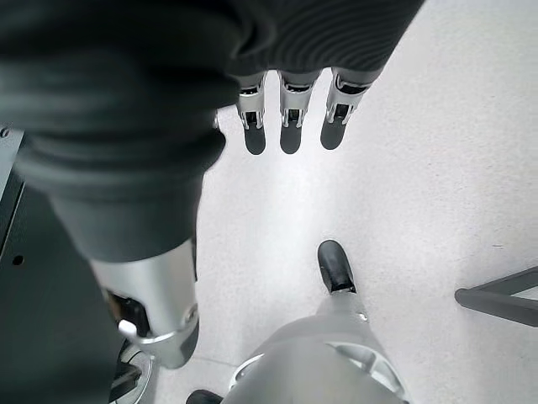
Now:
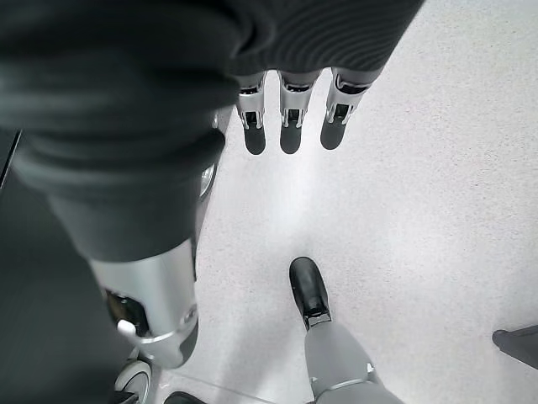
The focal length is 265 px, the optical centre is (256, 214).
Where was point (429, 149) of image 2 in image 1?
[385, 137]
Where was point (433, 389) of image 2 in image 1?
[406, 347]
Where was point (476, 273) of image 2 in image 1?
[435, 240]
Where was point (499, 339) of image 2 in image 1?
[461, 297]
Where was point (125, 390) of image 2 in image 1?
[129, 363]
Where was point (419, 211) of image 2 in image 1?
[381, 191]
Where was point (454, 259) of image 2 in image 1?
[414, 230]
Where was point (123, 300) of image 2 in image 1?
on the gripper
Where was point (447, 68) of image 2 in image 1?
[396, 67]
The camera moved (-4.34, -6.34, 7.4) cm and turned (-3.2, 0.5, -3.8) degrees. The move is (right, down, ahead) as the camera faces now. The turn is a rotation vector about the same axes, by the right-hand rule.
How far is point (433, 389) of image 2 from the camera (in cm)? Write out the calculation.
In image 1: (406, 347)
Lens distortion: small
Without the rotation = (406, 347) rotated by (3.2, -0.5, 3.8) degrees = (391, 338)
Shift in y = 338 - 389 = -51 px
Pixels from centre = 338 - 214 = 124 px
Depth = (focal length * move down - pixels from centre * move ahead) / shift = (265 * (-6.34) - 124 * 7.4) / (-51) = (-1680.1 - 917.6) / (-51) = -2597.7 / (-51) = 50.9 cm
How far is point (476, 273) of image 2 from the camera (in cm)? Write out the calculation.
In image 1: (435, 240)
Lens distortion: small
Without the rotation = (435, 240) rotated by (3.2, -0.5, 3.8) degrees = (429, 237)
Shift in x = 429 - 476 = -47 px
Pixels from centre = 429 - 256 = 173 px
Depth = (focal length * move right - pixels from centre * move ahead) / shift = (265 * (-4.34) - 173 * 7.4) / (-47) = (-1150.1 - 1280.2) / (-47) = -2430.3 / (-47) = 51.7 cm
